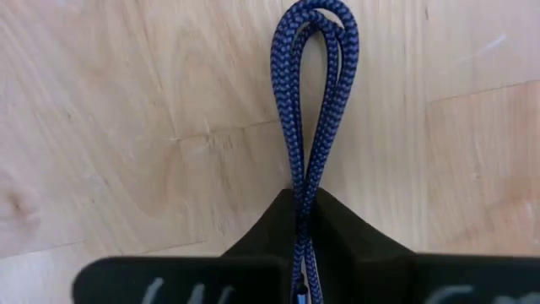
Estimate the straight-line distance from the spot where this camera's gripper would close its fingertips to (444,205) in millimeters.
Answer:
65

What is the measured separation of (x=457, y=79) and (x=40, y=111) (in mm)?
151

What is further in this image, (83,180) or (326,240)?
(83,180)

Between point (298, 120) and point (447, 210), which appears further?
point (447, 210)

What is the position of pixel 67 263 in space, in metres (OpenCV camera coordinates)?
(-0.083, 0.046, 0.110)

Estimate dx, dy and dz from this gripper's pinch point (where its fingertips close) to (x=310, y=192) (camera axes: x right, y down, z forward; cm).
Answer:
(0.4, -0.4, -1.5)

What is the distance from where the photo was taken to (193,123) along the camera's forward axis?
0.323ft

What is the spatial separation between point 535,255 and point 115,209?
18.7 cm

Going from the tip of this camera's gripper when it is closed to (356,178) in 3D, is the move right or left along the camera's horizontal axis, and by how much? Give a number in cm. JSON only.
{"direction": "right", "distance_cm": 2.5}

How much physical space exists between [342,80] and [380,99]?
2.4cm

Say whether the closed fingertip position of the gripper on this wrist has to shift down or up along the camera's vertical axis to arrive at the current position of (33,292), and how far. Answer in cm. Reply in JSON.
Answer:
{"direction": "down", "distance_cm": 4.0}

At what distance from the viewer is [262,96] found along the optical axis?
9.7 cm

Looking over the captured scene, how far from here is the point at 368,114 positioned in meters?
0.102

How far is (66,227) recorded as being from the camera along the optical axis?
0.106 meters

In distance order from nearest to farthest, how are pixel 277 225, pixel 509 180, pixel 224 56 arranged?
pixel 277 225
pixel 224 56
pixel 509 180

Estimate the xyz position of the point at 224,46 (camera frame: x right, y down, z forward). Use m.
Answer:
(-0.015, -0.036, 0.092)

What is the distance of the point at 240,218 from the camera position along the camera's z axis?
110 millimetres

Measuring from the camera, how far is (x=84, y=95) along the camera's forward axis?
93 mm

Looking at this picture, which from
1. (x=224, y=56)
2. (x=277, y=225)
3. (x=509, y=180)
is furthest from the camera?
(x=509, y=180)

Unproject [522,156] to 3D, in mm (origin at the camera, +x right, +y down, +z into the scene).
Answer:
(105, 2, 111)

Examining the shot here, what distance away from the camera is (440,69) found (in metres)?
0.099

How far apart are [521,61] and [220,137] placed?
0.116 m

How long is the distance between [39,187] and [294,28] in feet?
0.358

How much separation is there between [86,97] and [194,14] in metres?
0.047

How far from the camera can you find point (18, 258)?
0.108m

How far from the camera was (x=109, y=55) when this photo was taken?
0.090 meters

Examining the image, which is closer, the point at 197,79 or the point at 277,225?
the point at 277,225
